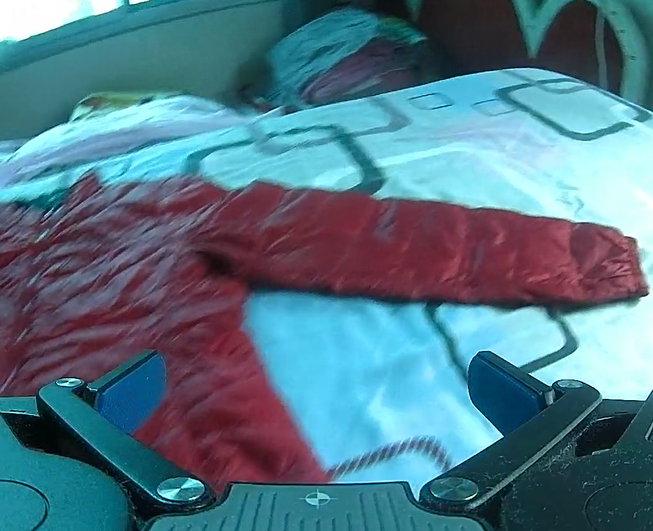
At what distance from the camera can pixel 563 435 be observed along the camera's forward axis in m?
0.070

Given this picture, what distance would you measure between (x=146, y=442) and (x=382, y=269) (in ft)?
0.768

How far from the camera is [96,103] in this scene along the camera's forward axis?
1.450 metres

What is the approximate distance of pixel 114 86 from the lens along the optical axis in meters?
1.649

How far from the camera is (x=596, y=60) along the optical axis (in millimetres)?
927

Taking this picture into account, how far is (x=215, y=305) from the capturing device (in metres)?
0.369

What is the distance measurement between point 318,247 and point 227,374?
15.6cm

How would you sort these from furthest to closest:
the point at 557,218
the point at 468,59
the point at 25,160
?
the point at 468,59
the point at 25,160
the point at 557,218

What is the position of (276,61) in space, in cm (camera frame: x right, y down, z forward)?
(-18.3, -75.7, 161.5)

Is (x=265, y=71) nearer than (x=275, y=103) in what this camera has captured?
No

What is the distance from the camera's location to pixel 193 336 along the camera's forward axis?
13.49 inches

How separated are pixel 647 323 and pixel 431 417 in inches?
8.02

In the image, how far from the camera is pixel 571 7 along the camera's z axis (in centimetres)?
93.5

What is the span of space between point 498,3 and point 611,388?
129.0 centimetres

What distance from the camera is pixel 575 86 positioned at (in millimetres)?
763

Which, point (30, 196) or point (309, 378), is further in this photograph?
point (30, 196)

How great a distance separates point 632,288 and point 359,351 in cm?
24.0

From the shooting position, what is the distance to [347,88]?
136.1 cm

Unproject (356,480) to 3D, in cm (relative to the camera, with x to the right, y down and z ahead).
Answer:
(1.8, 12.7, 25.5)

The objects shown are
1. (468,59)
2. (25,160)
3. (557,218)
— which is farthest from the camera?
(468,59)

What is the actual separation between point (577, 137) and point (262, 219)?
1.553ft

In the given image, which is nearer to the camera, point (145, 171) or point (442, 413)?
point (442, 413)

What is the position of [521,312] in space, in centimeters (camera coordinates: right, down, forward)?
(15.4, 3.8, 34.7)
